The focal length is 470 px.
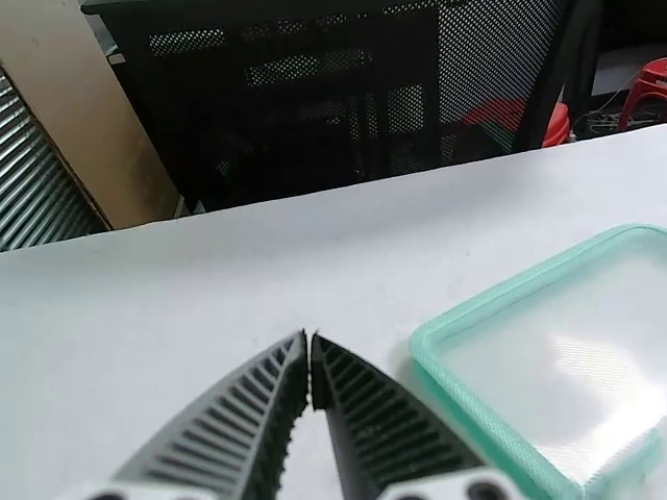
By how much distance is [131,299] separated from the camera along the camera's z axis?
1.251 feet

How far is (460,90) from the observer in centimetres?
61.9

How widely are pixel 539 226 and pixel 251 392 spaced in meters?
0.304

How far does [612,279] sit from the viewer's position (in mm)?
307

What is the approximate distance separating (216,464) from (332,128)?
61.2 centimetres

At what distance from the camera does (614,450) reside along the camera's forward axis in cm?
22.7

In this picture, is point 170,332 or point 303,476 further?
point 170,332

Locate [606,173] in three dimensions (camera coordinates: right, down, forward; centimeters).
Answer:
(22.2, -6.6, 38.6)

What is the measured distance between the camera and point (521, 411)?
9.89 inches

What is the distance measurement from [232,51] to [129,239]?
265mm

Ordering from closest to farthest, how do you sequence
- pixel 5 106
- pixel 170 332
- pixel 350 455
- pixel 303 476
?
pixel 350 455 → pixel 303 476 → pixel 170 332 → pixel 5 106

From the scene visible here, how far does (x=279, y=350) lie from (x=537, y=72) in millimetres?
612

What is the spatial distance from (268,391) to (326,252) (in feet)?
0.905

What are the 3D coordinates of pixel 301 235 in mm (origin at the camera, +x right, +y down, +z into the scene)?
(-28, -15, 404)

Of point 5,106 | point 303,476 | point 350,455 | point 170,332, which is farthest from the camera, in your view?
point 5,106

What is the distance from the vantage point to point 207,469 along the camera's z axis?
8.1cm

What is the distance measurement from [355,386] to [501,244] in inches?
10.49

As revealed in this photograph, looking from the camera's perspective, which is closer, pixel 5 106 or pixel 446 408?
pixel 446 408

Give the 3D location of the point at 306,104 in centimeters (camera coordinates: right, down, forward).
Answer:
(-3.6, -19.8, 62.6)

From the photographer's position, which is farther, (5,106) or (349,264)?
(5,106)

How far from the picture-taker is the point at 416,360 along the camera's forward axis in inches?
11.08

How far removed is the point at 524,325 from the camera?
0.969ft

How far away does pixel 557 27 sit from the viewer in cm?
55.2
